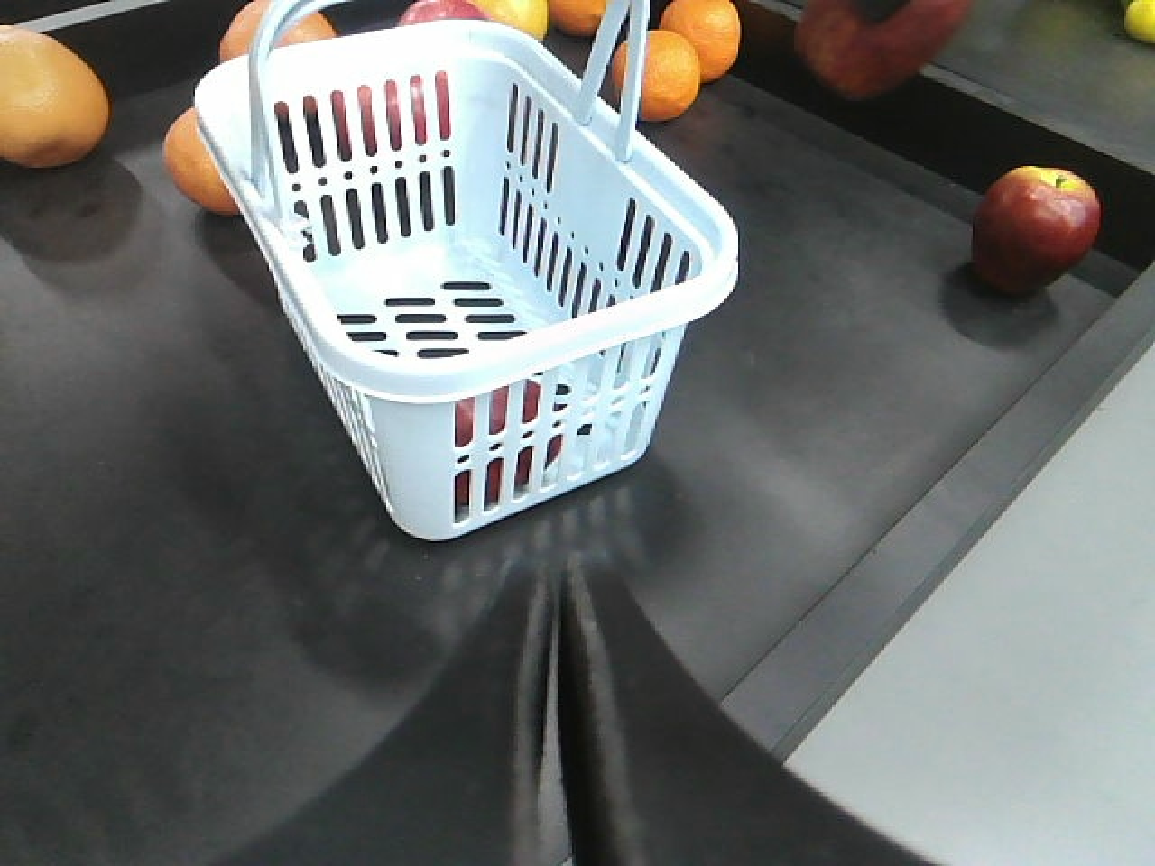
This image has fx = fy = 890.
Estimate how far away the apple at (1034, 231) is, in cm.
56.4
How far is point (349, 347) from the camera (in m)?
0.345
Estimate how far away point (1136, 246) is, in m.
0.635
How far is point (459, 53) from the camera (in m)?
0.532
